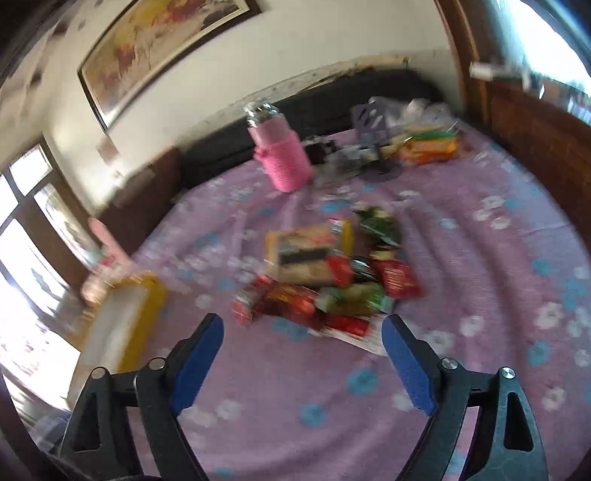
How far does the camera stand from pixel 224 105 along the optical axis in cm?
149.6

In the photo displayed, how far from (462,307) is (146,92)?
7.660ft

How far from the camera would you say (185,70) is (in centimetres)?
128.5

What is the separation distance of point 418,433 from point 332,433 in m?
0.067

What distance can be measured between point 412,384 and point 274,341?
17.4cm

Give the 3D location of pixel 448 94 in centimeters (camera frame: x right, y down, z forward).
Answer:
(100.9, -100.2, 106.5)

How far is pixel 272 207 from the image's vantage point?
416 millimetres

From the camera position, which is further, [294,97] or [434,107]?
[294,97]

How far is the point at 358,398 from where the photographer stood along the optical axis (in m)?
0.147

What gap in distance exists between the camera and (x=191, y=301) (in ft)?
1.041

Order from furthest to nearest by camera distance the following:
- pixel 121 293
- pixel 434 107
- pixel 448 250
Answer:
pixel 434 107, pixel 121 293, pixel 448 250

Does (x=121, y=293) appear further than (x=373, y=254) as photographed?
Yes

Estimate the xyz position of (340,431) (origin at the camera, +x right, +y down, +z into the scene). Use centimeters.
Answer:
(3.4, 14.6, 13.0)

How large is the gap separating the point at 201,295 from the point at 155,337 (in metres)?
0.107

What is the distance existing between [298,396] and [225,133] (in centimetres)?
164.9

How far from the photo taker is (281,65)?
1266 mm

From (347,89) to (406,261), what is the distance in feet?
4.405

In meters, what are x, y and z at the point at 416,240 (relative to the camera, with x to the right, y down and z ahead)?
(0.135, -0.001, 0.233)

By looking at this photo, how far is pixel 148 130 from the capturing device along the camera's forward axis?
164.4 cm

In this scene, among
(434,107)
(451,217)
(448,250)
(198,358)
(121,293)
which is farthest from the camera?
(434,107)

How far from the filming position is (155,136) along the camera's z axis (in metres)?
1.687

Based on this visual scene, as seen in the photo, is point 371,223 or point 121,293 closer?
point 371,223

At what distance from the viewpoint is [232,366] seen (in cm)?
21.2
